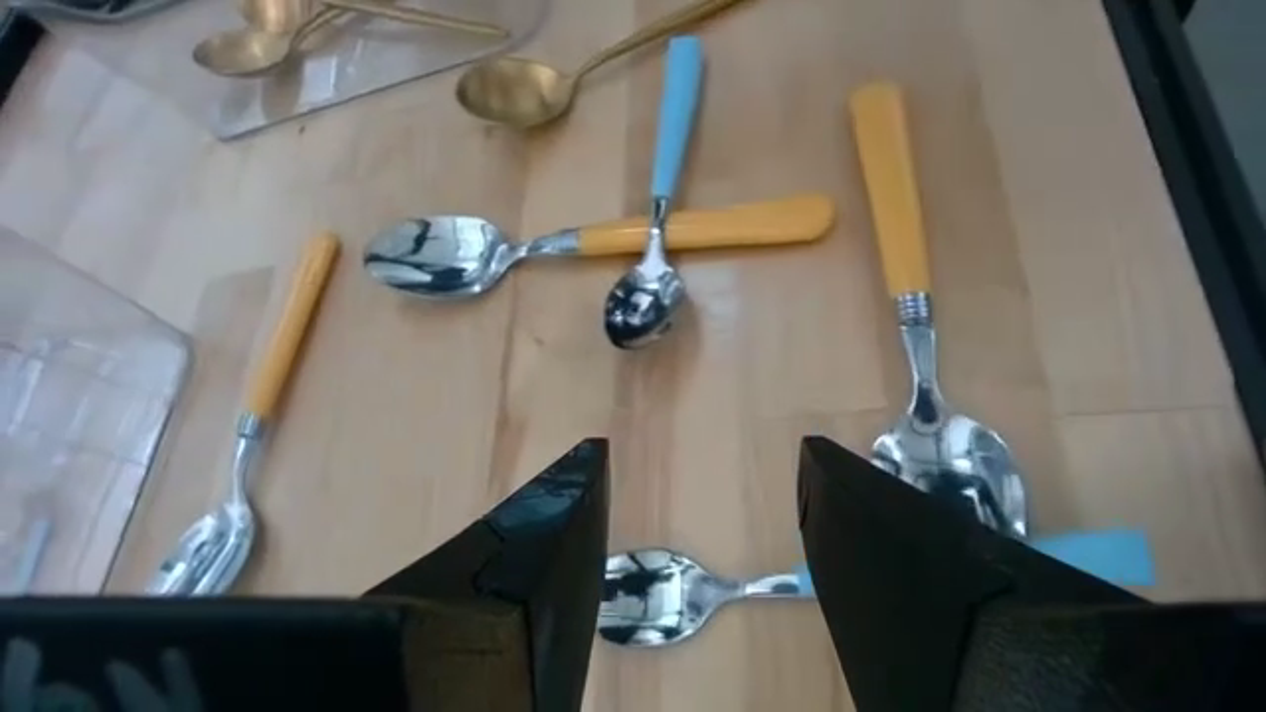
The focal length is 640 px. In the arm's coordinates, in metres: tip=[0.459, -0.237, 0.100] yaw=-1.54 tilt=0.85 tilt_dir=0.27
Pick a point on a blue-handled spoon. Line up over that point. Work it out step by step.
Blue-handled spoon: pixel (693, 590)
Spot straight below the gripper: (759, 566)
Gap right in the image: about -0.020 m
Gap up in the image: about -0.006 m
Image right, in the arm's axes = (cos(yaw), sin(yaw)) = (cos(-1.54), sin(-1.54)) = (0.031, -1.000)
Image up, in the arm's axes = (-sin(yaw), cos(yaw)) = (1.000, 0.031)
Move = gap right * image right + gap up * image up = -0.020 * (0.031, -1.000) + (-0.006) * (1.000, 0.031) = (-0.007, 0.020) m
Target = tip + move = (0.459, -0.237) + (-0.007, 0.020) = (0.452, -0.217) m
Length of the move = sqrt((-0.007)^2 + 0.020^2) = 0.021 m
Already lined up (within 0.02 m)? 0.021 >= 0.02, so no
